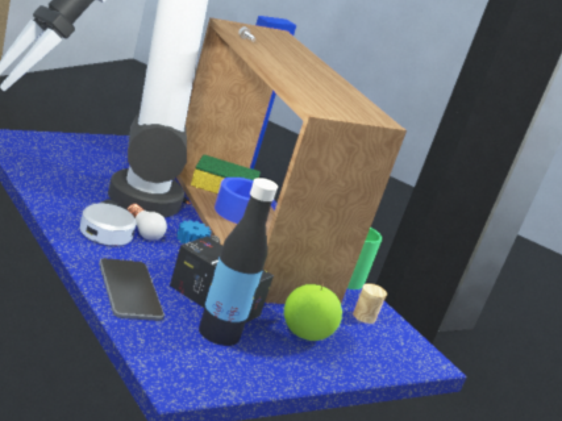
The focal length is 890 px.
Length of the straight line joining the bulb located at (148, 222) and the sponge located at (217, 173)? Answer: About 0.9 feet apart.
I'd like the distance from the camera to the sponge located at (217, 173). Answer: 5.3 feet, roughly.
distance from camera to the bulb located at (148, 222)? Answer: Approximately 4.6 feet.
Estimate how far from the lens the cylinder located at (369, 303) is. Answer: 4.5 feet or so.
